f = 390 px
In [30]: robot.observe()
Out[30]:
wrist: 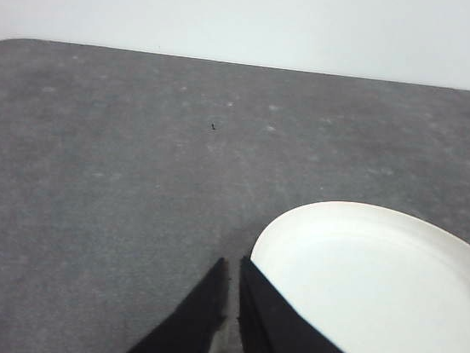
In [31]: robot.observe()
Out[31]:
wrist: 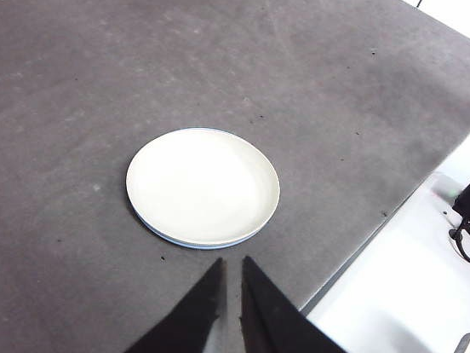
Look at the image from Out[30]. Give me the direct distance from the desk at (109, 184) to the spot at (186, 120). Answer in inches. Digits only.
6.5
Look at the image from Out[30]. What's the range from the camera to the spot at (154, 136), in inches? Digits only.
17.4
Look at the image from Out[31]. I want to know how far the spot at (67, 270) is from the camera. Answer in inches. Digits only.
17.4
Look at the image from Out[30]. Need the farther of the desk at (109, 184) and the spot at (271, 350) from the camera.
desk at (109, 184)
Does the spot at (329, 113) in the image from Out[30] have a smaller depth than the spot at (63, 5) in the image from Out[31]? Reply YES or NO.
YES
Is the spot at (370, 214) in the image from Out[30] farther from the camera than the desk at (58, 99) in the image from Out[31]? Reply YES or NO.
NO
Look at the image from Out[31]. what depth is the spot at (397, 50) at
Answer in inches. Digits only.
33.0
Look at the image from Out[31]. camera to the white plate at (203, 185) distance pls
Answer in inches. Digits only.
21.1
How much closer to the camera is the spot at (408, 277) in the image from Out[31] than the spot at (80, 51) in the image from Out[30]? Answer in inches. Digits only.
5.6
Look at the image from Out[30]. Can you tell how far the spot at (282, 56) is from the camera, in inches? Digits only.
28.7
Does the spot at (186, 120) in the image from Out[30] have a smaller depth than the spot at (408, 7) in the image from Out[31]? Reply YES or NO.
YES
